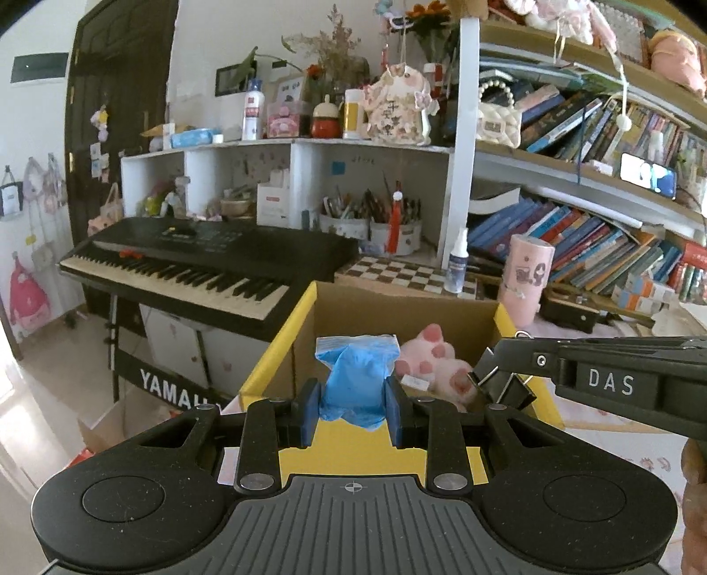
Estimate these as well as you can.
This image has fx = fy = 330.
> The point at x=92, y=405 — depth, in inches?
Roughly 45.1 inches from the viewpoint.
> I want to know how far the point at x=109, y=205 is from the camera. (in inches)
Estimated at 52.1 inches.
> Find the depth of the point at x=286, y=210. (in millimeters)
The point at x=286, y=210 sits about 850 millimeters away.
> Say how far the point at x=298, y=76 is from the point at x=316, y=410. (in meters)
~1.026 meters
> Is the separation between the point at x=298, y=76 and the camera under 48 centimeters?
No.
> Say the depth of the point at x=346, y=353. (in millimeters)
Approximately 153 millimeters.
